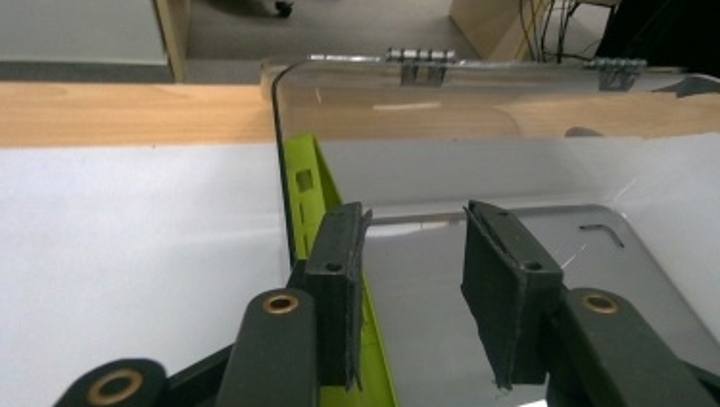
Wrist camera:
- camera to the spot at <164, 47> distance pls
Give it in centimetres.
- 126 centimetres
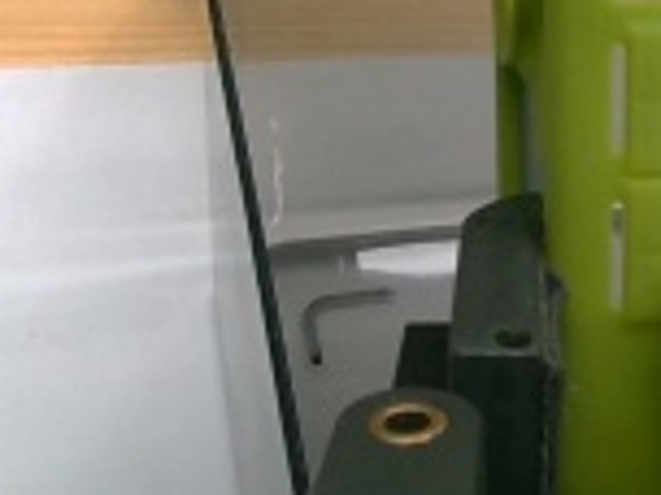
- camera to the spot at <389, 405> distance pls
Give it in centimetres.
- 8 centimetres
